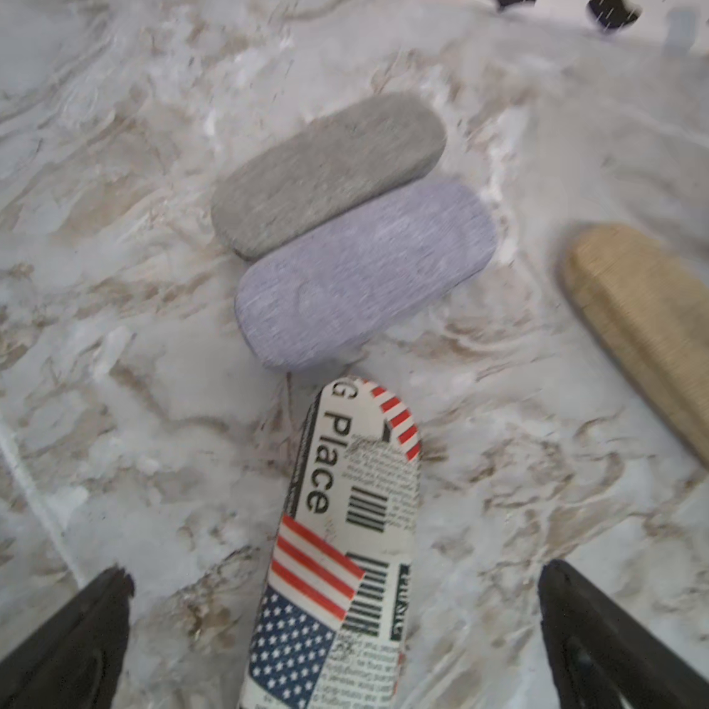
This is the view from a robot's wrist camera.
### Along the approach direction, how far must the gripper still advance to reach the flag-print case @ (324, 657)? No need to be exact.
3 centimeters

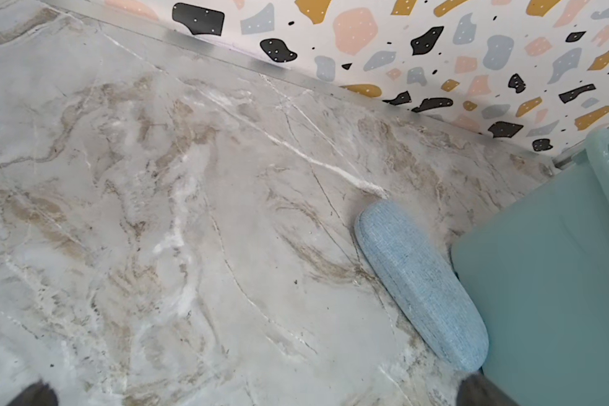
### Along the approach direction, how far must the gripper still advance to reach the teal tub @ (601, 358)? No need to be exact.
15 centimeters

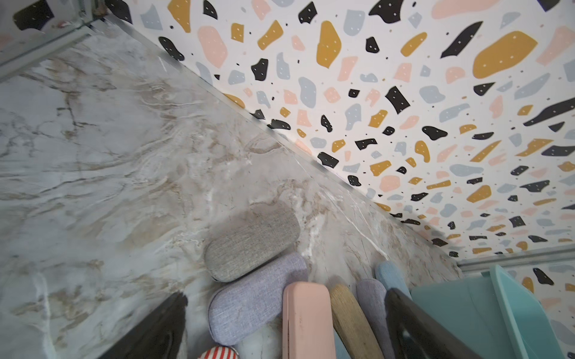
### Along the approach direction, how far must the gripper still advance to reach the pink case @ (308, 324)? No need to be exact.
9 centimeters

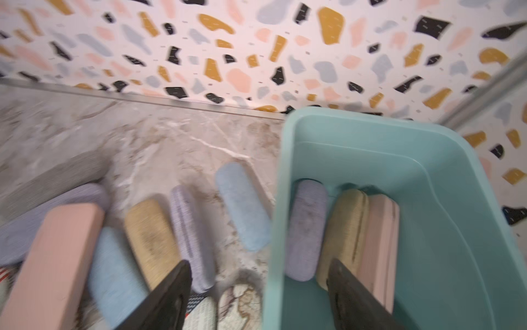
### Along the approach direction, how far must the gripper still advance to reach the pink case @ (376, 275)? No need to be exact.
9 centimeters

